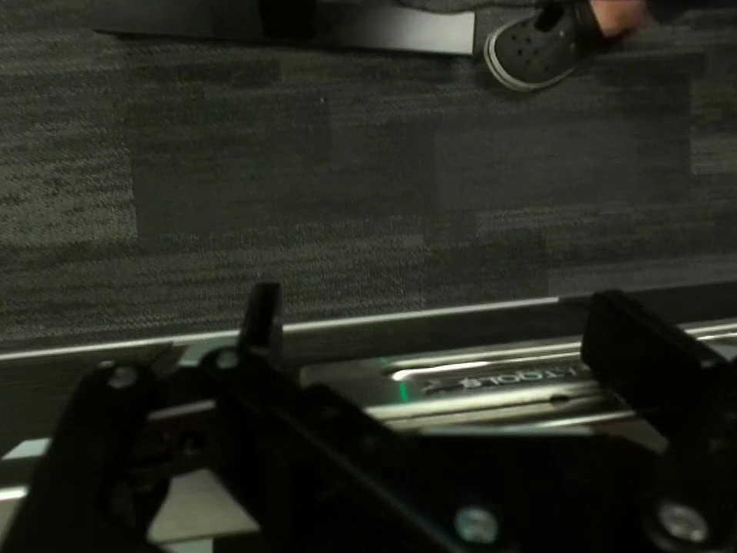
Operator: How far away does pixel (x=634, y=93) sit from the point where this was shot (mm)? Roughly is fine. Return JSON.
Robot: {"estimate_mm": 1015}
Operator: how far is pixel (x=224, y=110) from pixel (x=424, y=529) in real life
(in mm) Roughly is fine. Return JSON.
Robot: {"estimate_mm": 954}
Operator: Estimate how far from the lens pixel (x=224, y=110) is. (in mm) Roughly is fine. Return JSON.
Robot: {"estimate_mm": 936}
Operator: distance camera pixel (x=305, y=54)
(in mm) Roughly is fine. Return JSON.
Robot: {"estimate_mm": 947}
Operator: what is distance of pixel (x=685, y=110) to the camera
(in mm) Roughly is fine. Return JSON.
Robot: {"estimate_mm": 1028}
Operator: I'd like the distance from the camera to pixel (x=424, y=529). (in mm) Roughly is fine. Return JSON.
Robot: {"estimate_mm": 69}
Operator: Pixel (x=583, y=84) — depth (mm)? Roughly is fine. Return JSON.
Robot: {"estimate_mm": 1003}
Operator: If you measured straight from pixel (x=305, y=54) to pixel (x=583, y=84) with a ruler, what would you get (mm)? Roughly is fine. Return JSON.
Robot: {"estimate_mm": 481}
